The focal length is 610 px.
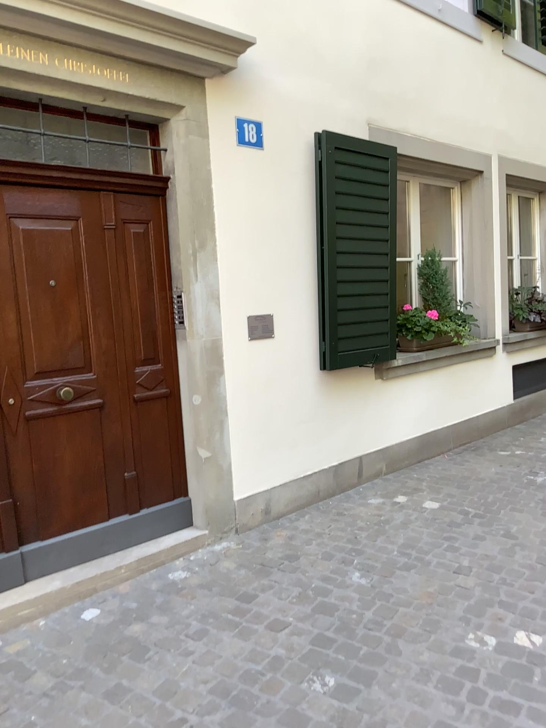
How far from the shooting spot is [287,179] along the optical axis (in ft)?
12.3

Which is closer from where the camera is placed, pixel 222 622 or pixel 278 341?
pixel 222 622

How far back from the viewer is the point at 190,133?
3.26m

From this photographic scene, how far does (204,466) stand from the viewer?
3.45 meters

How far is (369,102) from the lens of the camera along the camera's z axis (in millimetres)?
4277

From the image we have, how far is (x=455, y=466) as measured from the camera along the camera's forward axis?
462 centimetres

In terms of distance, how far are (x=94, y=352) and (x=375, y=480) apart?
2.29m

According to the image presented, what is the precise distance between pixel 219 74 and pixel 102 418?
1.96m

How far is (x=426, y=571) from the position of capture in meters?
3.01

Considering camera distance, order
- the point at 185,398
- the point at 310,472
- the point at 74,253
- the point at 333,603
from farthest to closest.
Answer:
the point at 310,472
the point at 185,398
the point at 74,253
the point at 333,603

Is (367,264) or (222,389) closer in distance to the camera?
(222,389)

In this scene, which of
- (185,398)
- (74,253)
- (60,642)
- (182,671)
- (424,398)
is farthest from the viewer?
(424,398)

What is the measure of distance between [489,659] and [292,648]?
0.76m

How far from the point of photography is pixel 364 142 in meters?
4.05

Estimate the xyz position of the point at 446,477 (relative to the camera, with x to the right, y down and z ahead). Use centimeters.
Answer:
(124, 84, 437)

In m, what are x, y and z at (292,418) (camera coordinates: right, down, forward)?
(0.12, 0.36, 3.88)

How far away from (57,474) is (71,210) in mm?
1311

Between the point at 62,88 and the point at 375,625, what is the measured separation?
9.13ft

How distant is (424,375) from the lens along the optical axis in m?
4.87

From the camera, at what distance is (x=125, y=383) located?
3.24 m

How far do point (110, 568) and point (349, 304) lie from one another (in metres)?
2.20

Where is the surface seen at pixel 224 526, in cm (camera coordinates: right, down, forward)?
(-29, 96, 352)
